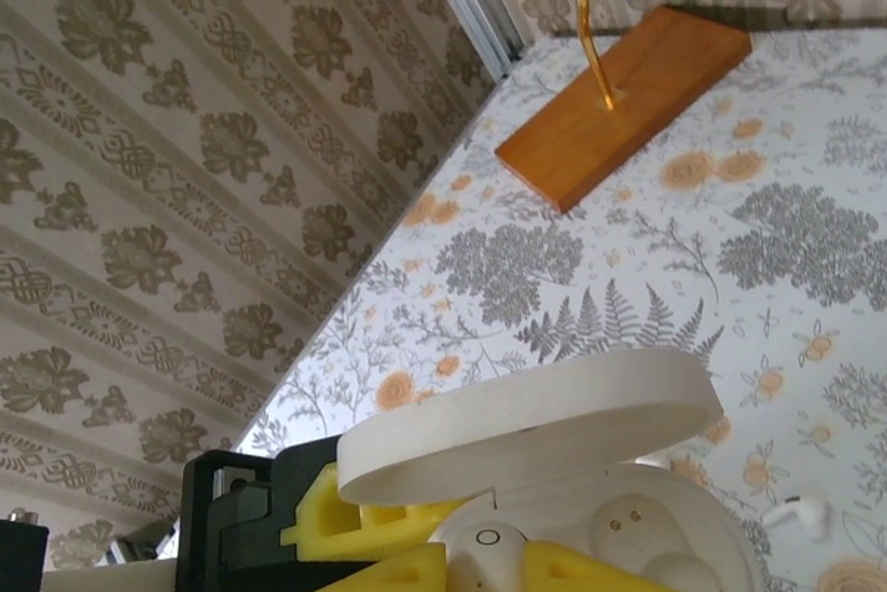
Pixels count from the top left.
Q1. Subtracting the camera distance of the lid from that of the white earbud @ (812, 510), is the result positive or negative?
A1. positive

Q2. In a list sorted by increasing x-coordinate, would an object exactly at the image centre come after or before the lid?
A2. before

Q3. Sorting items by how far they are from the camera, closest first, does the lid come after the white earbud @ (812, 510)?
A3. no

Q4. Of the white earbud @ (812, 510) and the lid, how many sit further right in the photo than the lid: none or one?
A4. one

